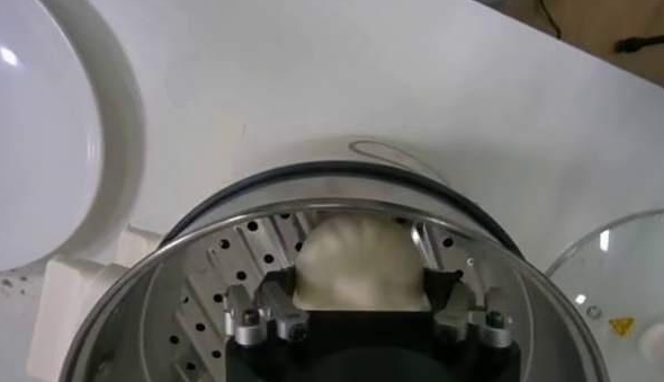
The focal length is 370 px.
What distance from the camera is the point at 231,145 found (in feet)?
1.225

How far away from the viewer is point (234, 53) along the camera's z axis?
0.346 meters

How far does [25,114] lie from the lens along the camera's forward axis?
36.0cm

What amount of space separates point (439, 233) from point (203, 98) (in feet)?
0.828

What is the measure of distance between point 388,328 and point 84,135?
0.344 meters

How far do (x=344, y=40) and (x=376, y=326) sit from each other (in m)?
0.270

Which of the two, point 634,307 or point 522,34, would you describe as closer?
point 522,34

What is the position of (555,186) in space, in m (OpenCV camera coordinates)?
(0.232, -0.005, 0.378)

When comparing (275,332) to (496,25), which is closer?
(275,332)

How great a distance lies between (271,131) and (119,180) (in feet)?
0.546

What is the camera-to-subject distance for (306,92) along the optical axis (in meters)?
0.356

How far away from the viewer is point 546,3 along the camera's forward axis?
0.954 meters

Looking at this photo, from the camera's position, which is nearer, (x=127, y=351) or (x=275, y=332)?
(x=275, y=332)

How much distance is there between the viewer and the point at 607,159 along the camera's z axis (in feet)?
1.209

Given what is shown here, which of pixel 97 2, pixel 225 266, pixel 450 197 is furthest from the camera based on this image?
pixel 97 2

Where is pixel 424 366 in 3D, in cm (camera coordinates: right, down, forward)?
(3.3, 6.2, 13.1)

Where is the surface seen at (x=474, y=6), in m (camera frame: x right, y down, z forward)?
(0.129, -0.167, 0.332)

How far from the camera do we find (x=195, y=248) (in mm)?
245

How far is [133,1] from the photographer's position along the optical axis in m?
0.334

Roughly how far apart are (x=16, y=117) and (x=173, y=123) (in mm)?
147

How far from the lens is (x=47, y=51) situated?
33.5 centimetres

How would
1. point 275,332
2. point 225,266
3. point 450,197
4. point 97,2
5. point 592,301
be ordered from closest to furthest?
point 275,332, point 450,197, point 225,266, point 97,2, point 592,301

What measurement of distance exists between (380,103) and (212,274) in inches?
8.55
